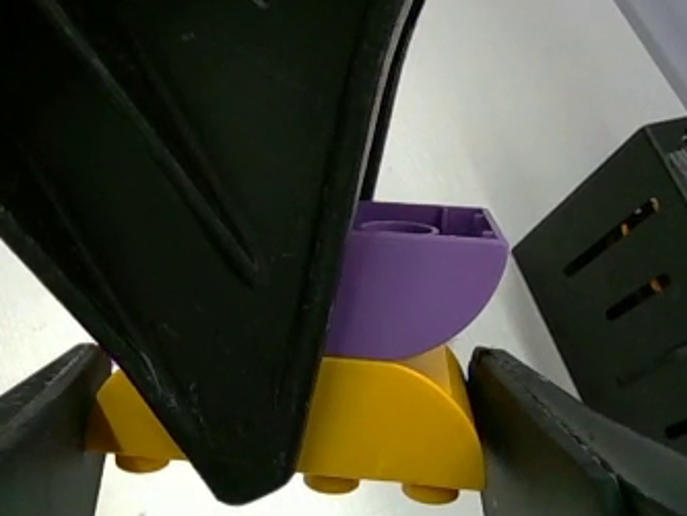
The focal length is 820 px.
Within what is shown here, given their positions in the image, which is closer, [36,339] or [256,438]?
[256,438]

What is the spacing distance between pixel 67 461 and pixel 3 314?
0.283m

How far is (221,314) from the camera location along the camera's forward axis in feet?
0.356

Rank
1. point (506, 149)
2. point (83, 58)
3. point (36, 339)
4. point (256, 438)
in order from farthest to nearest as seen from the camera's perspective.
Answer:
point (506, 149) → point (36, 339) → point (256, 438) → point (83, 58)

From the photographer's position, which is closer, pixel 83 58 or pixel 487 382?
pixel 83 58

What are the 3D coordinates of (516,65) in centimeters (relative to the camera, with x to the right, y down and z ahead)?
(11.5, -12.9, 55.0)

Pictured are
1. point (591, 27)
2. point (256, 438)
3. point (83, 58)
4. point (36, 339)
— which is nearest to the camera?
point (83, 58)

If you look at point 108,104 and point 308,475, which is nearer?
point 108,104

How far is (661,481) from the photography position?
0.085 m

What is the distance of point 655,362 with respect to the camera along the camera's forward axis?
0.394 meters

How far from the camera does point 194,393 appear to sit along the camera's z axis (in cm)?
11.3

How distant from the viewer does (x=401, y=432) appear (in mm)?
123

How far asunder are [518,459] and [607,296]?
31.8 centimetres

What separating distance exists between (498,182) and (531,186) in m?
0.022

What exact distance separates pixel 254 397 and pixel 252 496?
17 millimetres

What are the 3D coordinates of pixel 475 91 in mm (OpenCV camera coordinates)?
(84, -106, 527)

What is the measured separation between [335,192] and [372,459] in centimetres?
4.5

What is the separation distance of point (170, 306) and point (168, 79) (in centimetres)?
3.0

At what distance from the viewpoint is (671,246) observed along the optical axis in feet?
1.215

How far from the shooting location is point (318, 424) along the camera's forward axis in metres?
0.123

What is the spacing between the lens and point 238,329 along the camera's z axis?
109mm

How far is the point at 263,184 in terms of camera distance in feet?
0.335

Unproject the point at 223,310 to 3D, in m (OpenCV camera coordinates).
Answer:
(-0.016, 0.007, 0.108)
